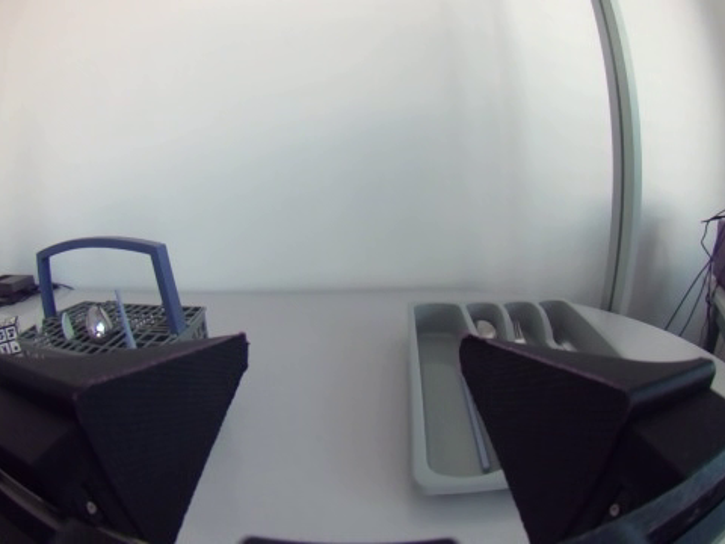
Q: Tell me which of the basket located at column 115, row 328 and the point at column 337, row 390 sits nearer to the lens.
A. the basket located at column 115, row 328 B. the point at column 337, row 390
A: A.
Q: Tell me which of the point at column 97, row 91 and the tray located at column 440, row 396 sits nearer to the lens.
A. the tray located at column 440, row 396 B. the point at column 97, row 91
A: A.
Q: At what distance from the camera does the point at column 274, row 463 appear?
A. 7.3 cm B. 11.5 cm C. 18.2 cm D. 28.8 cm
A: D.
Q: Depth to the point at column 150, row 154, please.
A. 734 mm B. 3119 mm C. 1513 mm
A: A.
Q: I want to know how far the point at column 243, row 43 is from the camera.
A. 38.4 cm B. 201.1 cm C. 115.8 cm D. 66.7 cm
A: D.
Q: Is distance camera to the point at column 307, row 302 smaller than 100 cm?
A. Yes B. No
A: A.
